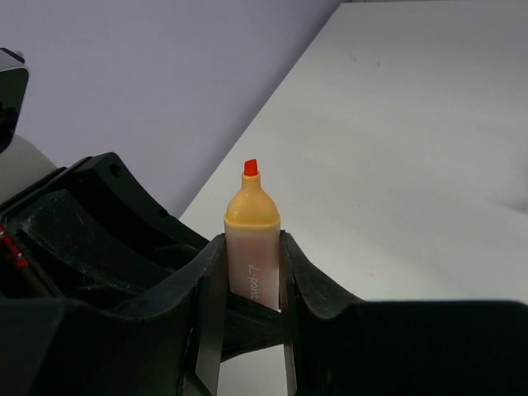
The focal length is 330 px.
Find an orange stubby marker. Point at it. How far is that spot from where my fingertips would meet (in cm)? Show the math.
Where the fingertips would meet: at (254, 242), depth ≈ 14.9 cm
Orange stubby marker: at (252, 219), depth ≈ 13.2 cm
Ahead = object depth − fingertip depth = 13.2 − 14.9 = -1.7 cm
Right of the fingertips ≈ 0.0 cm
Down from the fingertips ≈ -1.2 cm
Total distance = √(ahead² + right² + down²) = √((-1.7)² + 0.0² + (-1.2)²) = 2.1 cm
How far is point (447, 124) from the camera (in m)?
0.407
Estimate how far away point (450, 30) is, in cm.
47.2
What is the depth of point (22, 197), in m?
0.122
